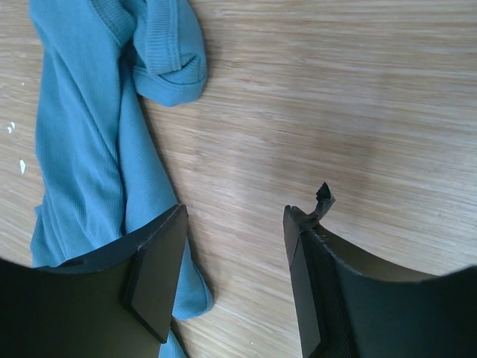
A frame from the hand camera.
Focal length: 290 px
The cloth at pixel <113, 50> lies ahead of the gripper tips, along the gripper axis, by 10 centimetres.
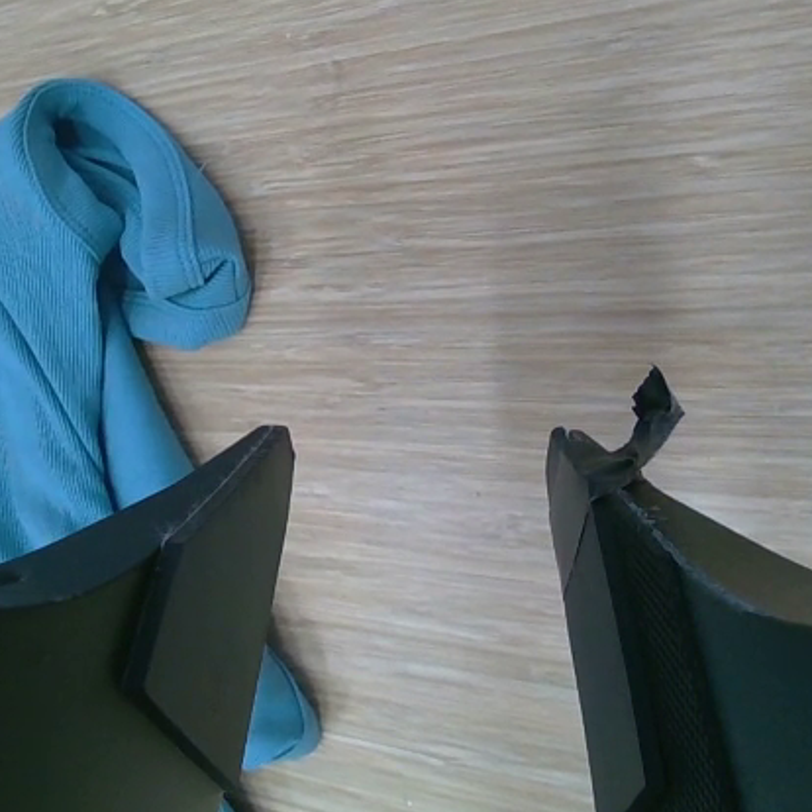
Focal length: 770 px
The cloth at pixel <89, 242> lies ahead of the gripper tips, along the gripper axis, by 13 centimetres.
